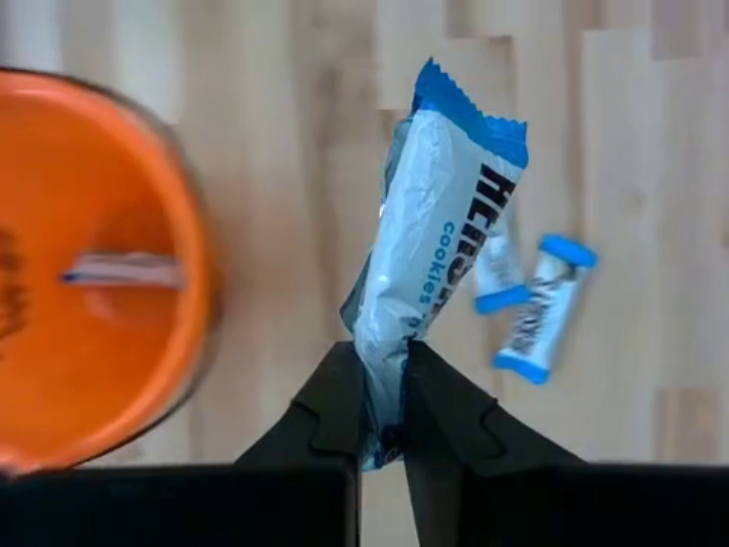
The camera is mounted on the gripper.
Operator: From the camera's point of view, is the point at (29, 344) or the point at (494, 91) farther away?
Robot: point at (494, 91)
Operator: Would you say the point at (204, 201) sits under 700 mm away from the camera?
Robot: Yes
Operator: What's the range from the camera to the point at (14, 353) (millimetres)?
Robot: 262
Operator: Tell me how far into the scene the point at (556, 146) sits, measured from the camera. I need it in millimetres.
Robot: 328
Operator: The point at (556, 146) to the point at (0, 37), how far (millimetres)?
Robot: 384
Operator: From the camera's viewpoint, is the point at (415, 368) closer in than the point at (0, 37)?
Robot: Yes
Operator: Judging from the image, how far is the point at (494, 91) from the point at (415, 368) (millimetres)?
Robot: 282
